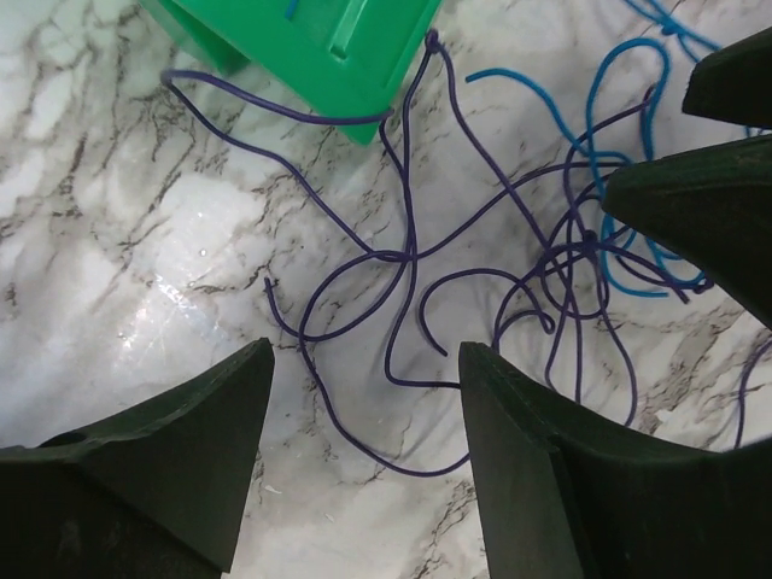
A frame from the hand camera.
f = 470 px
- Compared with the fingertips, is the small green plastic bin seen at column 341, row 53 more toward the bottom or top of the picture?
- top
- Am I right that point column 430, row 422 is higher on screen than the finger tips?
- no
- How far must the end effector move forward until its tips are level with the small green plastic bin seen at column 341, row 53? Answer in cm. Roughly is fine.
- 4 centimeters
